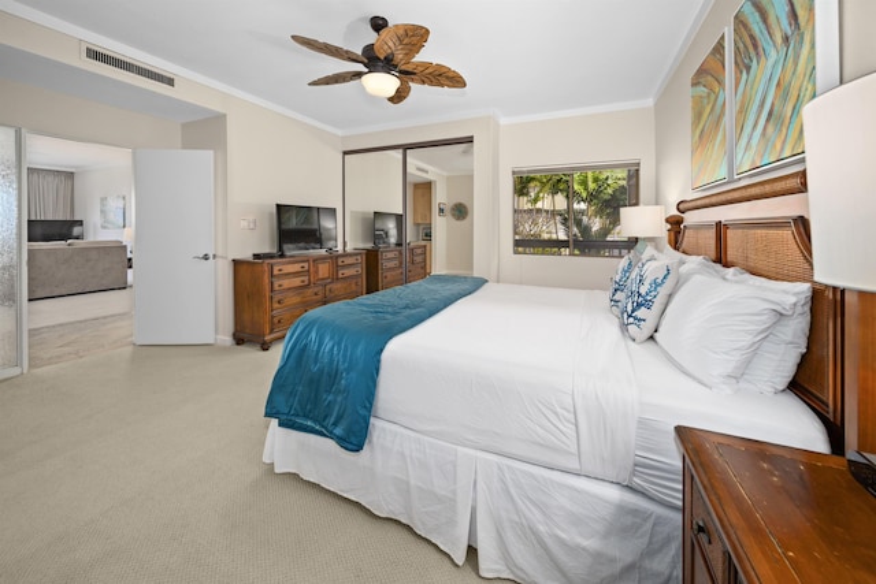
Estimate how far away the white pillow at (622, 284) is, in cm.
239.4
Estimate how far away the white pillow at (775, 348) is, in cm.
123.8
